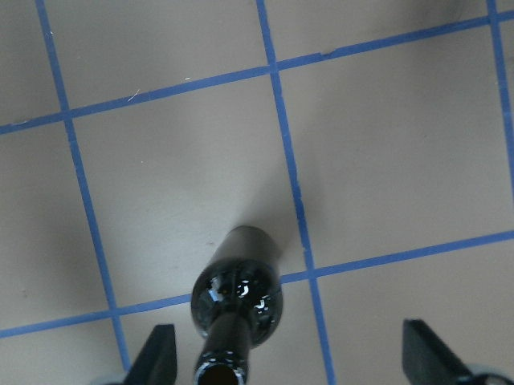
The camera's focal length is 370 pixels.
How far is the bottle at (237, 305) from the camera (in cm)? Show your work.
True size ≈ 6.9 cm
Opposite edges: (191, 305), (282, 305)
Apparent size = 282 − 191 = 91 px
Depth = focal length × true size ÷ apparent size = 370 × 6.9 ÷ 91 = 28.1 cm
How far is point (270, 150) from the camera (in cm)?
42.2
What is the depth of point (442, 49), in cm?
40.6
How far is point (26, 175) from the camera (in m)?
0.432
